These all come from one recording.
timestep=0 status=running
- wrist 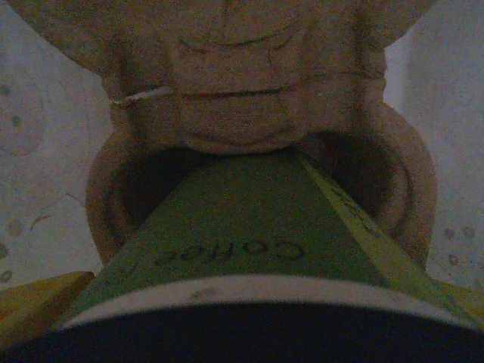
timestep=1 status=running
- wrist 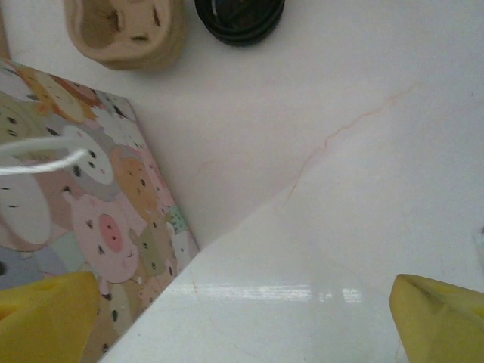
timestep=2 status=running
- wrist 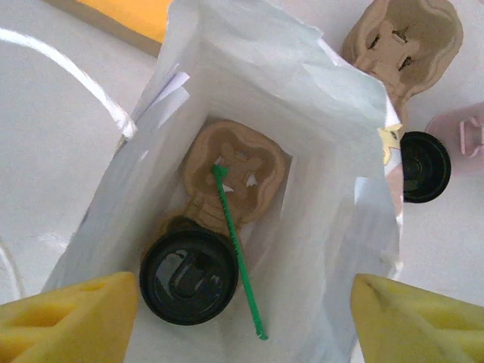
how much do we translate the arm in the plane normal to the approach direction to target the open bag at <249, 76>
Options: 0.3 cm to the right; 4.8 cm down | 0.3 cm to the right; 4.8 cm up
0.3 cm to the right; 4.8 cm up
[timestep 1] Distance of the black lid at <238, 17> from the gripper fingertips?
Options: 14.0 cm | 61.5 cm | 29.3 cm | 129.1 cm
29.3 cm
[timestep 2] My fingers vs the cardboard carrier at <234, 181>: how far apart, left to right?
1.1 cm to the left
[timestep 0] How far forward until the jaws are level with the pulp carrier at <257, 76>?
1.9 cm
